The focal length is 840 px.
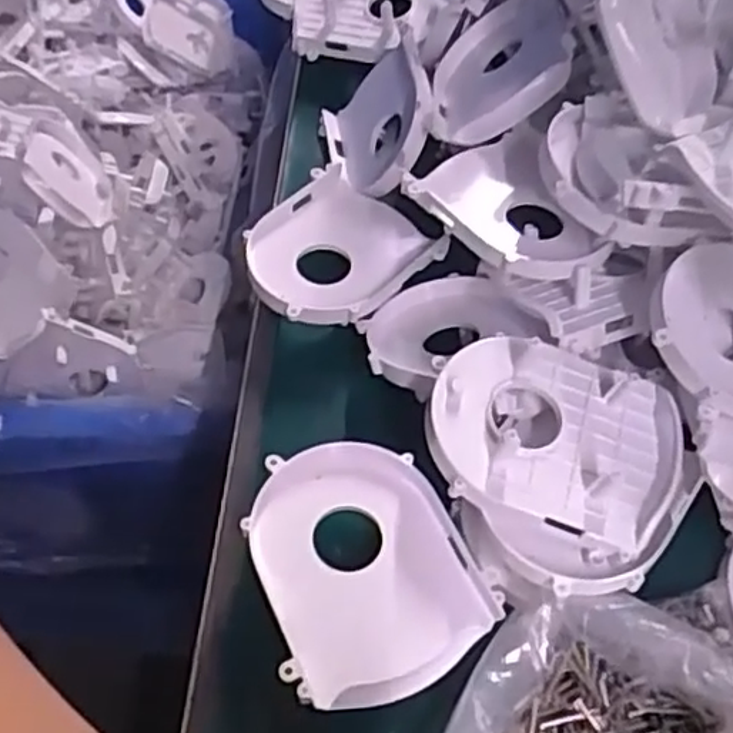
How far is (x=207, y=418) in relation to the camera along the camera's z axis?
1.627 feet

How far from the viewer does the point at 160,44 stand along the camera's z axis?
2.320ft

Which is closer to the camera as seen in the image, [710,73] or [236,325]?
[710,73]

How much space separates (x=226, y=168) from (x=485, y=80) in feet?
1.178

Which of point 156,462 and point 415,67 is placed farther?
point 156,462

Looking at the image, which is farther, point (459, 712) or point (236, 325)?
point (236, 325)

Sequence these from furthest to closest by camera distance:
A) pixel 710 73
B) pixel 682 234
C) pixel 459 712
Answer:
pixel 710 73 → pixel 682 234 → pixel 459 712

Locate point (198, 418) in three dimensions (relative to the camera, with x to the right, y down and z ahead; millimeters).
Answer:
(-97, 30, 494)

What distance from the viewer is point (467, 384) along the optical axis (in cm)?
28.4

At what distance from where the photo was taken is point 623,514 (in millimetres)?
273

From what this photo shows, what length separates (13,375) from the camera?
51.1 cm

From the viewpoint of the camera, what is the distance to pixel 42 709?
0.638 feet

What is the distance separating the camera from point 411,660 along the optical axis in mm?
270

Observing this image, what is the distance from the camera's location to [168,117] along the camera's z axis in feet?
2.181

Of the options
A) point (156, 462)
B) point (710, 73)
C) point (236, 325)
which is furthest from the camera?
point (236, 325)

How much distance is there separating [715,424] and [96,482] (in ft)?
1.179

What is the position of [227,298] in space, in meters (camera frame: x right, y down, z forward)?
(-0.093, -0.045, 0.564)

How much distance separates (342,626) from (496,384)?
9.4 centimetres

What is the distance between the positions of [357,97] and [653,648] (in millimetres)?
290

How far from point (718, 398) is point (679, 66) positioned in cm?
13.2

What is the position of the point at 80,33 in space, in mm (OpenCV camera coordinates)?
(-248, -289, 720)

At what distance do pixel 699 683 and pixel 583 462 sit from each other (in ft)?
0.235

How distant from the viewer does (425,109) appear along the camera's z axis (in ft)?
1.213
